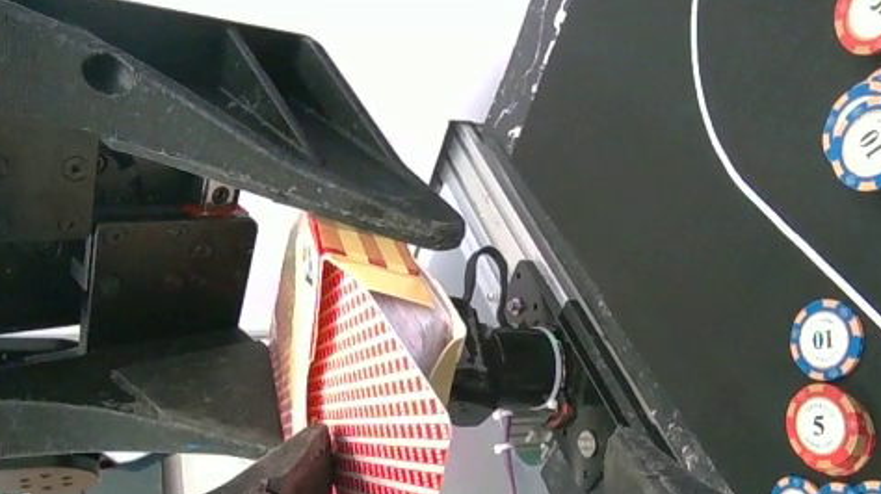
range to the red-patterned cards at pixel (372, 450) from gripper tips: 2.6 cm
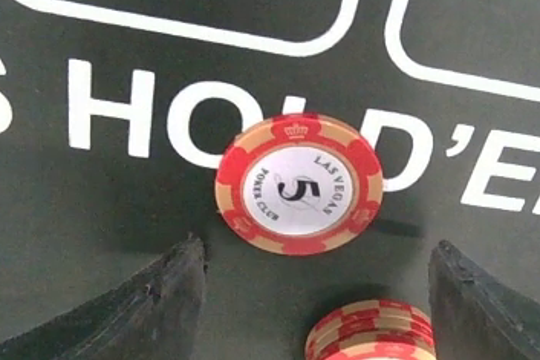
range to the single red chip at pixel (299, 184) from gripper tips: 1.9 cm
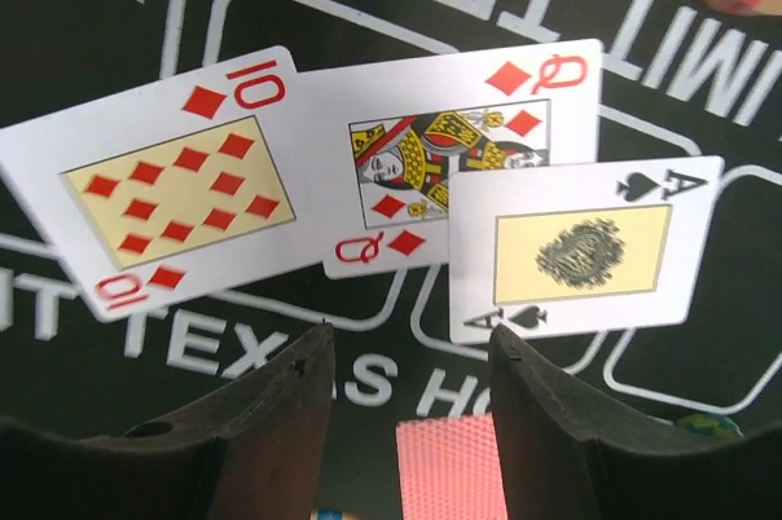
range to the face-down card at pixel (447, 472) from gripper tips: 9.1 cm
